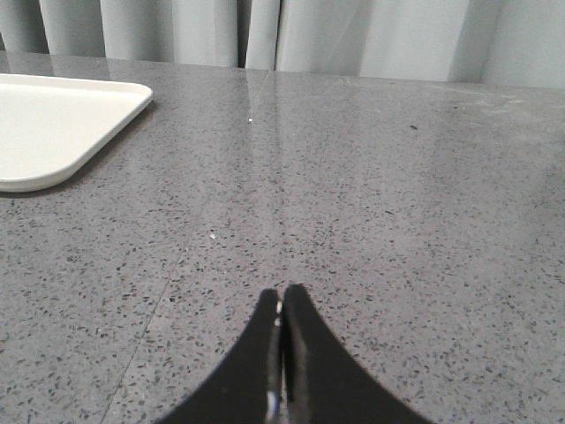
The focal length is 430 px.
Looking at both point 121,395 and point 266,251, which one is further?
point 266,251

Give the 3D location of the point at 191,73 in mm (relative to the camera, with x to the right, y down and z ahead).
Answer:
(-113, -163, 557)

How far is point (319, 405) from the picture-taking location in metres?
0.06

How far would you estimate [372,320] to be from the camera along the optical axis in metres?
0.20

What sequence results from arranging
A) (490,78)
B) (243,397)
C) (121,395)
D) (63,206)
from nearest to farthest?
(243,397) → (121,395) → (63,206) → (490,78)

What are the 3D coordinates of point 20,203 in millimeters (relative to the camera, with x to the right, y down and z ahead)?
(-163, 1, 276)

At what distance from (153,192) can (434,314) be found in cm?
19.1

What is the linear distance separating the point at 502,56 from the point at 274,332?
0.61 metres

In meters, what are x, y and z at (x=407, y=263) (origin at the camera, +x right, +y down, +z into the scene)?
(0.070, 0.034, 0.241)

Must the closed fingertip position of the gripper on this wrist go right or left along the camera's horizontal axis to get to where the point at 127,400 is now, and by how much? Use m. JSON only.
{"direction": "left", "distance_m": 0.060}

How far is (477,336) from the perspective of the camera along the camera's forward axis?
0.651ft

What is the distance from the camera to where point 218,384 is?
7.1 cm

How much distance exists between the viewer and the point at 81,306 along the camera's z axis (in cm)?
20.2

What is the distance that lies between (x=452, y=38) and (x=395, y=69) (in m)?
0.08

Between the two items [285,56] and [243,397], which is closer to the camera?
[243,397]

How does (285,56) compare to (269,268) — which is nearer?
(269,268)

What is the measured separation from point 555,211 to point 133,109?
1.130 ft

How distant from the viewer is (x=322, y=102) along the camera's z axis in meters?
0.48

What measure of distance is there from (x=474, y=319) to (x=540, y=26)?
1.638ft

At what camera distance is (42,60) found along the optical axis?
0.58 metres

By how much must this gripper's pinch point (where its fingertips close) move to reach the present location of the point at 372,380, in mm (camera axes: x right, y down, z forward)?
(12, -3, -45)

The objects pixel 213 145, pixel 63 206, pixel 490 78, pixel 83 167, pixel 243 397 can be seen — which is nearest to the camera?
pixel 243 397

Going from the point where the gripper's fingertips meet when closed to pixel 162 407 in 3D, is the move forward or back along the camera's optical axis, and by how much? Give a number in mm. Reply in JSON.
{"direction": "forward", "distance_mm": 45}

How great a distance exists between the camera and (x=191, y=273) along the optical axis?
0.23m

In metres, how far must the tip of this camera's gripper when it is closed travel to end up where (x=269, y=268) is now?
0.12

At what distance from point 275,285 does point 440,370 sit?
0.08m

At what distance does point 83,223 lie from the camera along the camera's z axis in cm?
25.9
